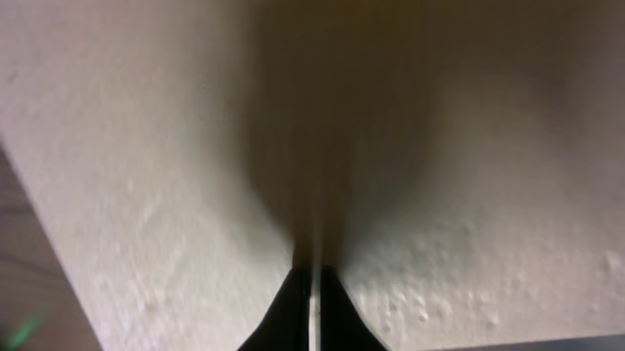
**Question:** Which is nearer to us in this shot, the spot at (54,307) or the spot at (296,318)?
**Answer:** spot at (296,318)

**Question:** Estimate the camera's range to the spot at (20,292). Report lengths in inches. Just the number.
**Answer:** 10.1

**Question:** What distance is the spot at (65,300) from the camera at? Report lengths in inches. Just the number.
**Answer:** 10.3

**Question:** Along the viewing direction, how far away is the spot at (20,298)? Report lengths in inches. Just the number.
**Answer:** 10.3

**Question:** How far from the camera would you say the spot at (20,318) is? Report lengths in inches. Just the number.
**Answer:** 10.6

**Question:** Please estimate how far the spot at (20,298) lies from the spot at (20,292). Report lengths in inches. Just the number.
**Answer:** 0.3

